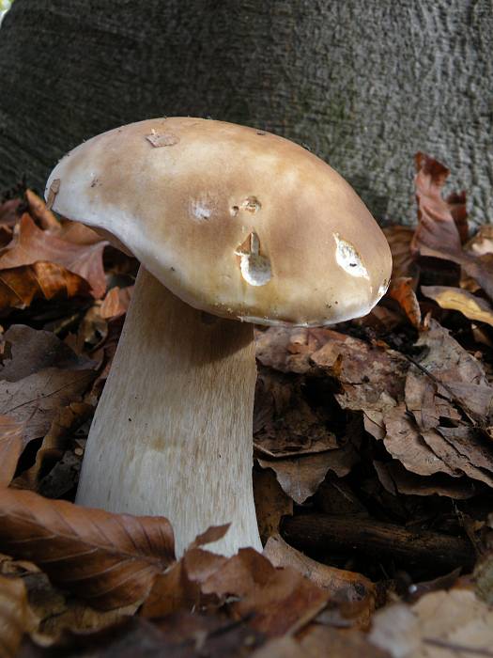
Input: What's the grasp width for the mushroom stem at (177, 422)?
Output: 0.058 m
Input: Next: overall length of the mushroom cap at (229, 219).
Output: 0.106 m
